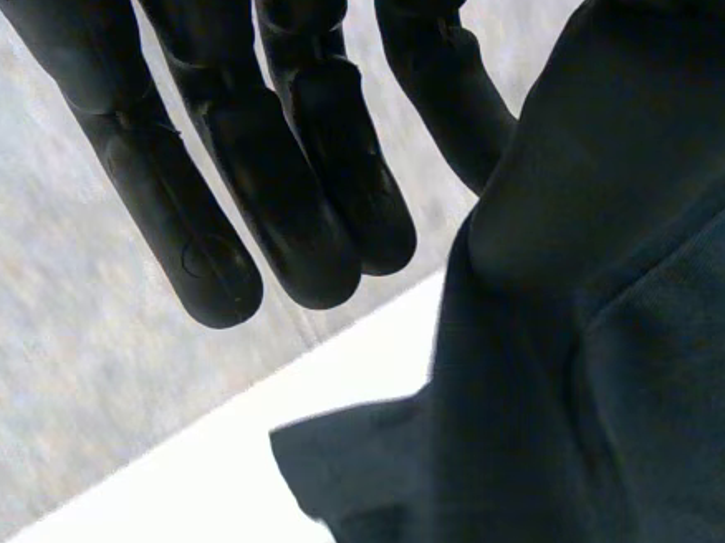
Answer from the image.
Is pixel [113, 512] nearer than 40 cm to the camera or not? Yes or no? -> No.
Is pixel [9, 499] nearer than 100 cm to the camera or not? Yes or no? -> Yes.
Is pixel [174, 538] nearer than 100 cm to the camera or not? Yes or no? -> Yes.
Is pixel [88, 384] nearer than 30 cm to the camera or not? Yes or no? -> No.
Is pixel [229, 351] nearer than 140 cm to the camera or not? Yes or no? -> Yes.
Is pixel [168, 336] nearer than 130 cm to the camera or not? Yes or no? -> Yes.
